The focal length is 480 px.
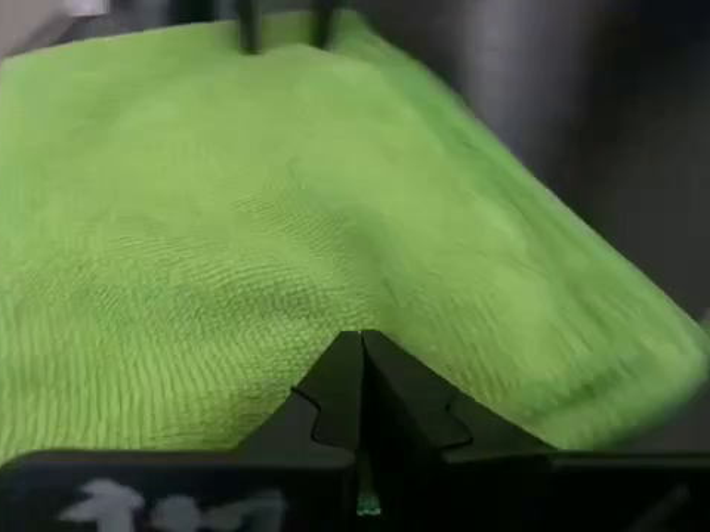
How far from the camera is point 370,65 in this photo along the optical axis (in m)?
0.17

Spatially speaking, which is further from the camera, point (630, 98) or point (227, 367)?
point (630, 98)

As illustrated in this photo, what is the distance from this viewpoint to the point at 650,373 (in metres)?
0.10

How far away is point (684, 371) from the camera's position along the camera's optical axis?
0.10m

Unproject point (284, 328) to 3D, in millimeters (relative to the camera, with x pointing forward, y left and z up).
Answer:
(109, 16, -14)

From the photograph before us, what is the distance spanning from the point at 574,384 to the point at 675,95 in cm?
10.4

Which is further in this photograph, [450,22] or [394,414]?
[450,22]

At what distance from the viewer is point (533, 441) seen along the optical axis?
2.46 inches

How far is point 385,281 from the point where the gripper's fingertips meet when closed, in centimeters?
1.9

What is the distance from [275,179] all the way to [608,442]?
0.328ft

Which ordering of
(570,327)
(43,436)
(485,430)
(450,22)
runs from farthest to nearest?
(450,22) → (570,327) → (43,436) → (485,430)

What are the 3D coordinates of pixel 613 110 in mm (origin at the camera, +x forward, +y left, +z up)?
(151, -77, 47)

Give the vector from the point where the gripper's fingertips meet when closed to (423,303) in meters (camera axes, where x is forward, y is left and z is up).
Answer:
(0.005, -0.015, 0.011)

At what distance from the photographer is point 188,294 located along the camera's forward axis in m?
0.11

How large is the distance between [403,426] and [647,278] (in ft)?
0.25

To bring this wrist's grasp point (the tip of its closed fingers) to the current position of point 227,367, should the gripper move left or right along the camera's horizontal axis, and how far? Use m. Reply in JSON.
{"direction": "left", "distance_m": 0.029}

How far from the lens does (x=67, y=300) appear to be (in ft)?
0.35

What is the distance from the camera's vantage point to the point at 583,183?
134mm

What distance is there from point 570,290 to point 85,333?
11.1 centimetres

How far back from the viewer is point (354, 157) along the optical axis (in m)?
0.14

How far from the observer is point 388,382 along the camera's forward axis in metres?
0.08

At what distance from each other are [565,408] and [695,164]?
80 millimetres

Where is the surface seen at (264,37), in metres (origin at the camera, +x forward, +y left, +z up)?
(0.172, 0.033, 0.082)

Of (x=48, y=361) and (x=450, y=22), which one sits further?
(x=450, y=22)

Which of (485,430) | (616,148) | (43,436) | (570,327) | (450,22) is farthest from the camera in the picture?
(450,22)

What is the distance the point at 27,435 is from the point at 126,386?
0.066ft

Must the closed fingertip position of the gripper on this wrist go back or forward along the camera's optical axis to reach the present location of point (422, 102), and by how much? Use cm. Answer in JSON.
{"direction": "forward", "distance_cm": 4.5}
